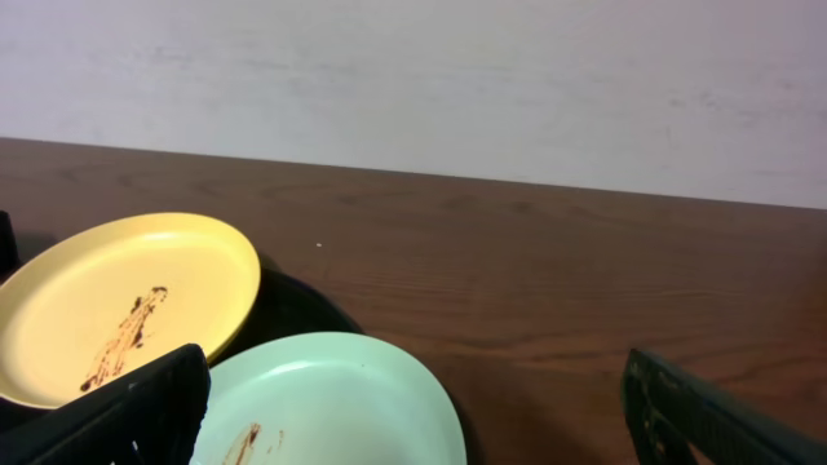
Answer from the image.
Is moving up or moving down in the wrist cam view what aims the gripper at the pale plate near [326, 399]?
down
Report fingertip-to-yellow plate near [142, 288] range. In mm, please.
333
How much reach is still needed along the approach axis to get level with the pale plate near [326, 399] in mm?
126
How should I move, left or right, to get my gripper in line with the pale plate near [326, 399]?
left
